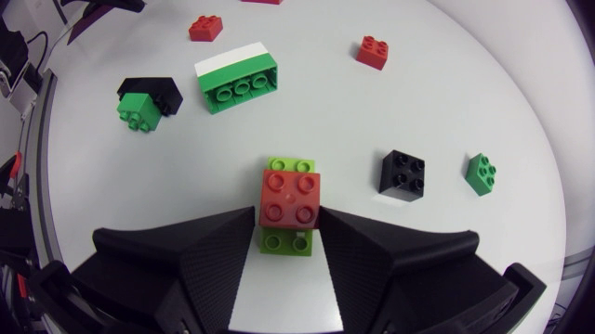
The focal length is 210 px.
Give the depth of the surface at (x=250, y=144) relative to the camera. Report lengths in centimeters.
Approximately 16.4 cm.
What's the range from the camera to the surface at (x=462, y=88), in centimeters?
Roughly 21.8 cm from the viewpoint.
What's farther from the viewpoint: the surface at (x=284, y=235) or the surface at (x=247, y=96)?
That would be the surface at (x=247, y=96).
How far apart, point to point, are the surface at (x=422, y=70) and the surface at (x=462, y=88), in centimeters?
Estimated: 7.8 cm.
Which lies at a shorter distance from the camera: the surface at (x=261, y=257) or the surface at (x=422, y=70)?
That would be the surface at (x=261, y=257).
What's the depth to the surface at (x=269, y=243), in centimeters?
The depth is 15.2 cm.
